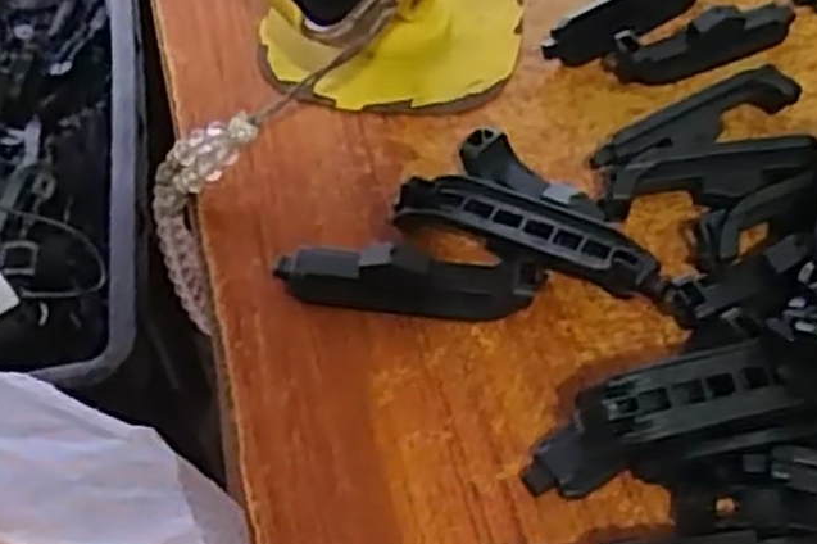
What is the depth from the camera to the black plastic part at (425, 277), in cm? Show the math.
Edge pixels: (276, 265), (534, 294)
Real size parallel to the image plane ~ 7.4 cm
Size in pixels = sqrt((534 - 276)**2 + (294 - 265)**2) = 260 px
Focal length ~ 990 px
Distance = focal length * real size / size in pixels = 990 * 7.4 / 260 = 28.2 cm
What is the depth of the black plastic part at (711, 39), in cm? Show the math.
Edge pixels: (615, 75), (794, 10)
Real size parallel to the image plane ~ 6.8 cm
Size in pixels = sqrt((794 - 615)**2 + (75 - 10)**2) = 190 px
Distance = focal length * real size / size in pixels = 990 * 6.8 / 190 = 35.4 cm
